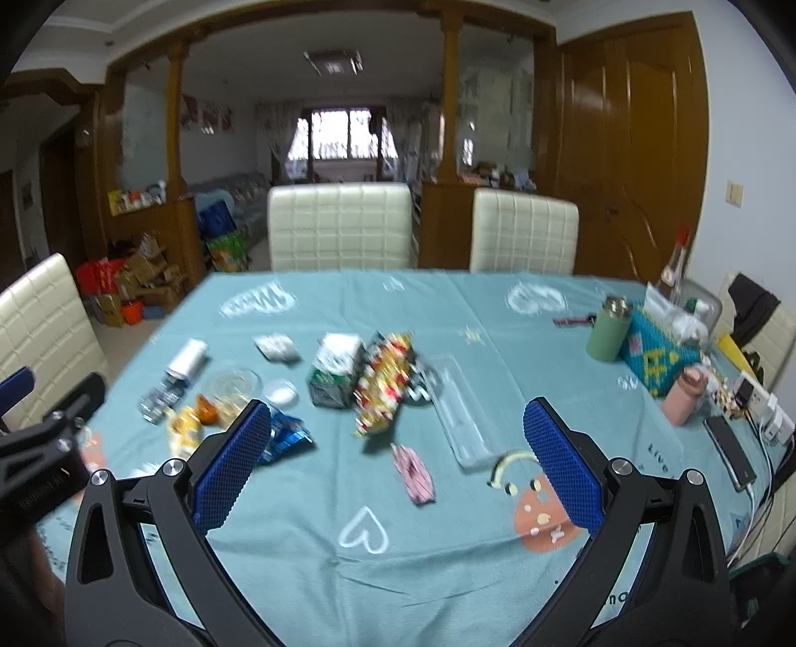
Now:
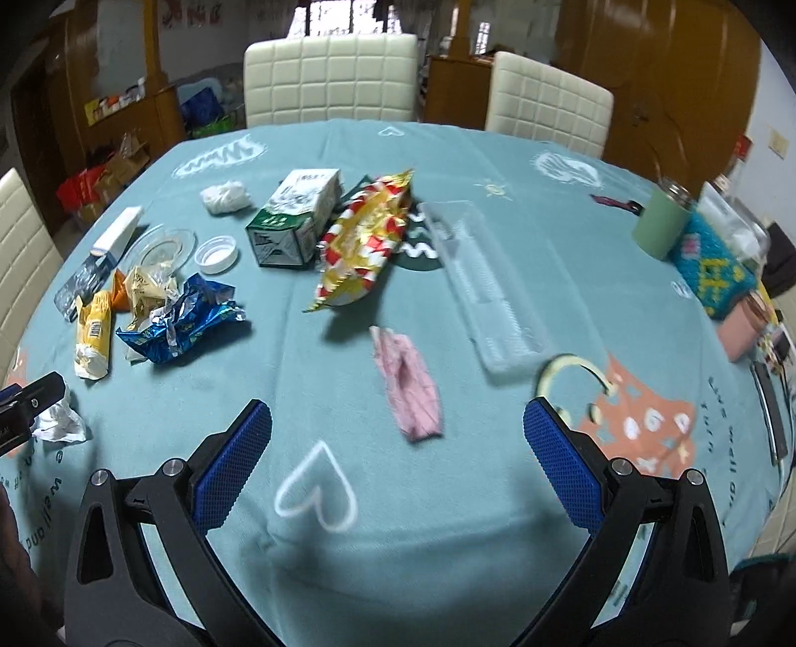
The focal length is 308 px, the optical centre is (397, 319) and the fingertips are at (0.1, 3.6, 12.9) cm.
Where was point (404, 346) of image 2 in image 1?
[411, 454]
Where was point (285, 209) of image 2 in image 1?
[330, 368]
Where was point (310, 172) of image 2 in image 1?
[340, 336]
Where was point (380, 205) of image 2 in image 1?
[391, 362]
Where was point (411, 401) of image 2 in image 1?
[416, 483]
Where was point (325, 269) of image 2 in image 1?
[361, 411]
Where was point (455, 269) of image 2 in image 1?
[441, 405]
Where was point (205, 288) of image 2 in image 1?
[283, 419]
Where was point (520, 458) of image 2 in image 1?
[484, 511]
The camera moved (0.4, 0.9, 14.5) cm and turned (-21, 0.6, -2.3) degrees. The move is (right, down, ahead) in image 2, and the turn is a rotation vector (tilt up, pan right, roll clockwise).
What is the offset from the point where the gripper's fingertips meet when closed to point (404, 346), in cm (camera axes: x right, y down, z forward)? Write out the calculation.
Match in image 1: (411, 454)
Lens distortion: too large to triangulate
Estimated depth ≈ 17.9 cm
Right of the camera = (x - centre x) * depth / focal length = (404 - 397) * 17.9 / 308 = 0.4 cm
Down from the camera = (y - centre y) * depth / focal length = (346 - 319) * 17.9 / 308 = 1.6 cm
From the fingertips = (right, down, depth) - fingertips = (0.4, 1.6, 17.9) - (0.1, 3.6, 12.9) = (0.3, -2.0, 5.0) cm
Would the fingertips close on that exact spot? no
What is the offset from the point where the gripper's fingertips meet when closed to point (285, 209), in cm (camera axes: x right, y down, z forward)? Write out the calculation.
Match in image 1: (330, 368)
Lens distortion: too large to triangulate
Estimated depth ≈ 22.5 cm
Right of the camera ≈ -9.0 cm
Down from the camera ≈ -8.9 cm
From the fingertips = (right, down, depth) - fingertips = (-9.0, -8.9, 22.5) - (0.1, 3.6, 12.9) = (-9.1, -12.5, 9.6) cm
Would the fingertips close on that exact spot? no
